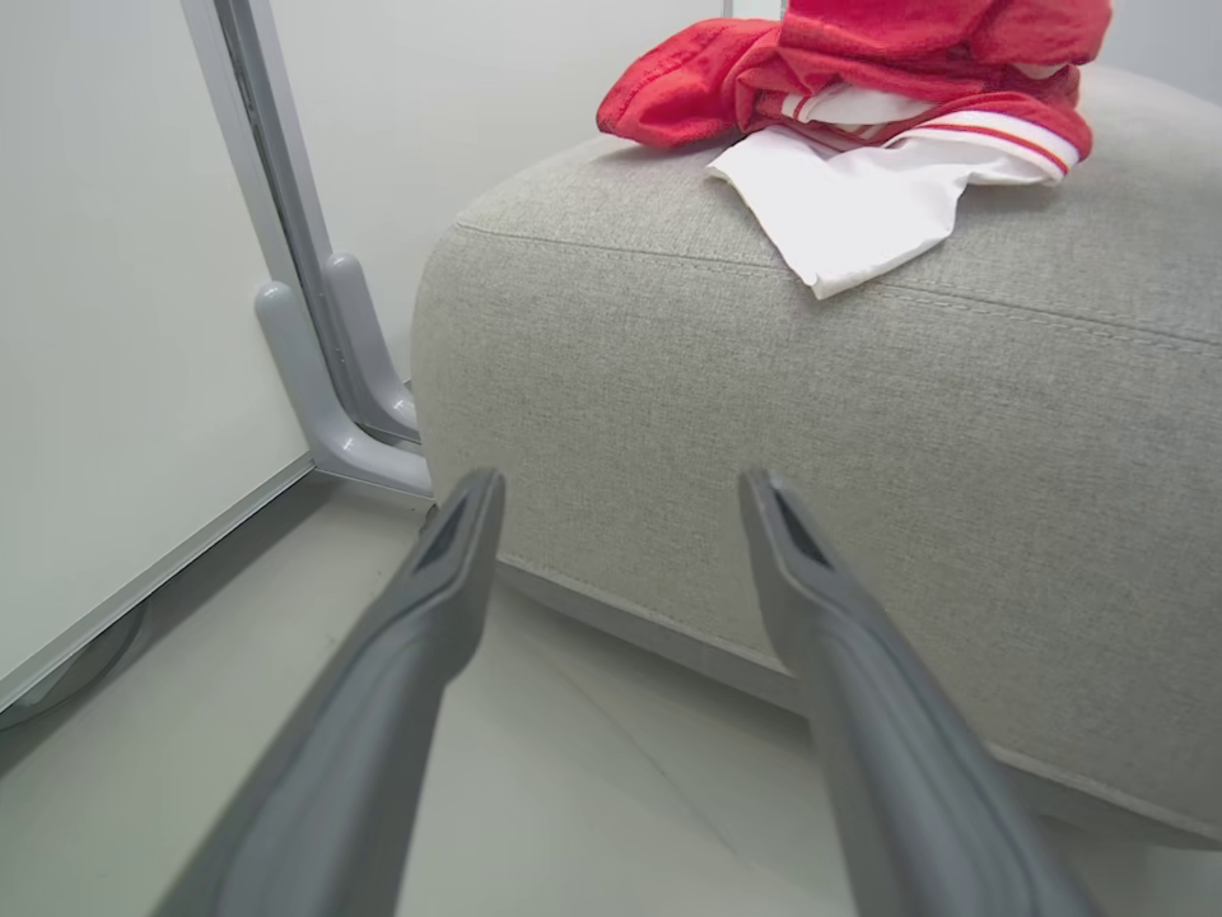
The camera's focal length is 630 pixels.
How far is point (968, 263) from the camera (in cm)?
25.0
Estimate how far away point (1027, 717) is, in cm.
28.6
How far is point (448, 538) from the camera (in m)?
0.09
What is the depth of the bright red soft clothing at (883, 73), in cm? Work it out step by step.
Actual span ≈ 21.8 cm
Edge pixels: (629, 67), (1078, 78)
Span in pixels = √((1078 − 629)² + (78 − 67)²) = 449 px
Depth = focal length × actual span / span in pixels = 630 × 21.8 / 449 = 30.6 cm
